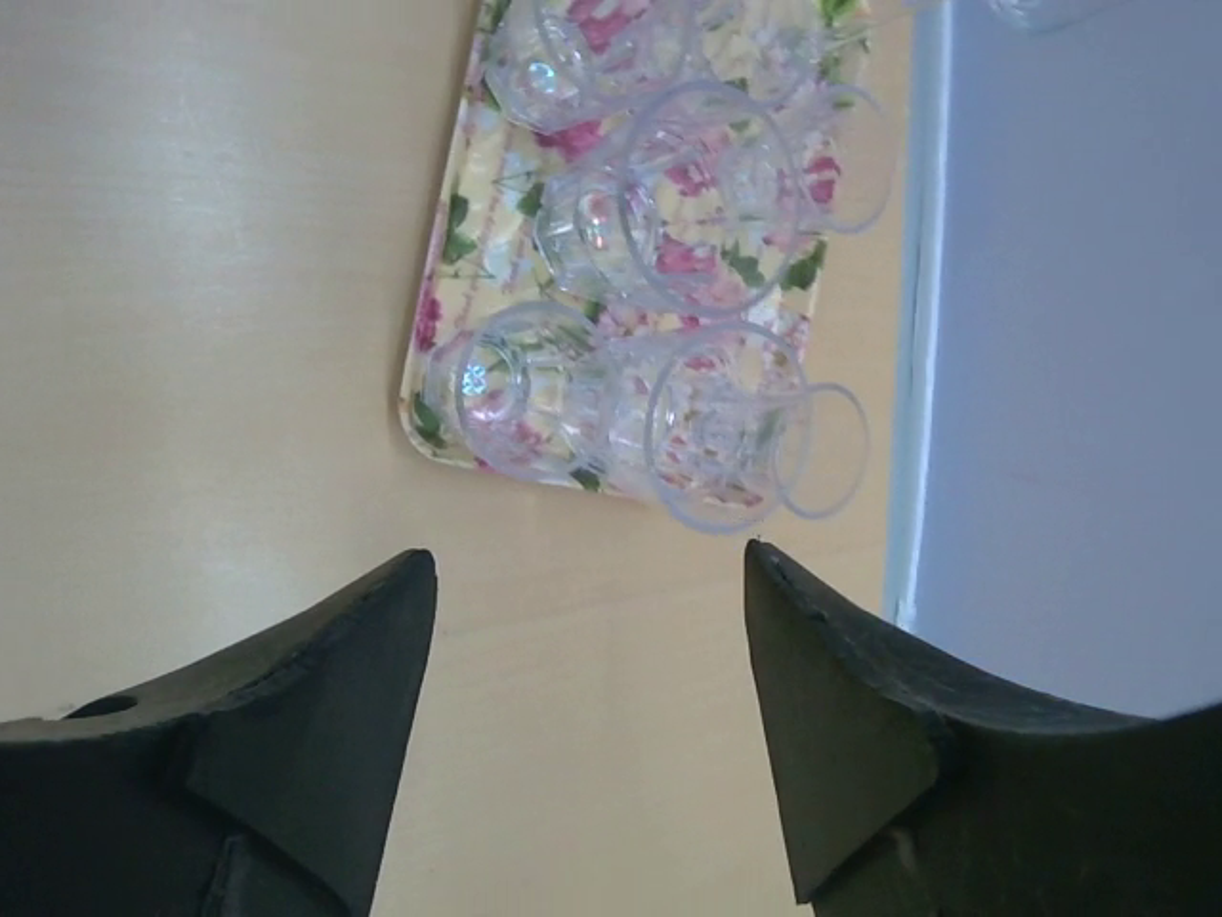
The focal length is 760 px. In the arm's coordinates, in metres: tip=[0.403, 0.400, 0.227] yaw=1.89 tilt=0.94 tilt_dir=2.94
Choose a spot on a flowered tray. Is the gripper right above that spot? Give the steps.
Flowered tray: at (485, 266)
Going straight down, the gripper lands at: (339, 476)
Error right in the image ≈ 0.063 m
Error up in the image ≈ 0.088 m
Image right, in the arm's axes = (cos(yaw), sin(yaw)) = (cos(1.89), sin(1.89)) = (-0.314, 0.949)
Image up, in the arm's axes = (-sin(yaw), cos(yaw)) = (-0.949, -0.314)
Move = error right × image right + error up × image up = 0.063 × (-0.314, 0.949) + 0.088 × (-0.949, -0.314) = (-0.103, 0.032) m
Target = tip + move = (0.403, 0.400) + (-0.103, 0.032) = (0.300, 0.432) m
Length of the move = √((-0.103)² + 0.032²) = 0.108 m
Lined up (within 0.02 m)? 0.108 ≥ 0.02, so no
